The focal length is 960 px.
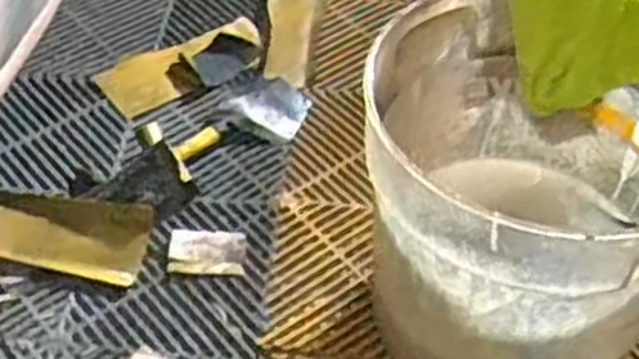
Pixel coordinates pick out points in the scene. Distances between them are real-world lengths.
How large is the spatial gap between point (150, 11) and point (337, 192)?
390mm

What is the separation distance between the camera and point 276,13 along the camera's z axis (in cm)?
123.2

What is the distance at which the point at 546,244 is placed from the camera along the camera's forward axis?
0.666 m

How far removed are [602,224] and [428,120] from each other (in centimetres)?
20.3

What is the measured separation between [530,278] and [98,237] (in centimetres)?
48.1

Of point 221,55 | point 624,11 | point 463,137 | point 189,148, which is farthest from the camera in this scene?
point 221,55

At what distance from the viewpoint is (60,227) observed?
0.995 meters

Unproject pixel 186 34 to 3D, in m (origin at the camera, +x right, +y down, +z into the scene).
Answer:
(-0.170, -0.184, 1.220)

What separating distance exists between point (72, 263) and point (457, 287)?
42.7 cm

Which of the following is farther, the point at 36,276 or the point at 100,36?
the point at 100,36

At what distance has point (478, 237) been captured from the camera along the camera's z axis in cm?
68.0

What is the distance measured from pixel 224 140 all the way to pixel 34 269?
248mm

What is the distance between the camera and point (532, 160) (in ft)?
3.167

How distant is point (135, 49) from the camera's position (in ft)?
3.946

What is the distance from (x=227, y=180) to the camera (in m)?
1.050

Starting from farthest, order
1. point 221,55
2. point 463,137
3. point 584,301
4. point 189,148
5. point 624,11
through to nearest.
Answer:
point 221,55
point 189,148
point 463,137
point 624,11
point 584,301

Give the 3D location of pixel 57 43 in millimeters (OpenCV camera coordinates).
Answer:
(-330, -171, 1211)

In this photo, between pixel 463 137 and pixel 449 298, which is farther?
pixel 463 137

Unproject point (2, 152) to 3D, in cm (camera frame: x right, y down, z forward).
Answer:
(-35.4, -3.0, 107.6)

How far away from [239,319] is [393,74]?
0.298 meters

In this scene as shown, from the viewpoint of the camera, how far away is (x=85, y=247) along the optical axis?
0.984m

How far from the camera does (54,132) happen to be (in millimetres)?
1107
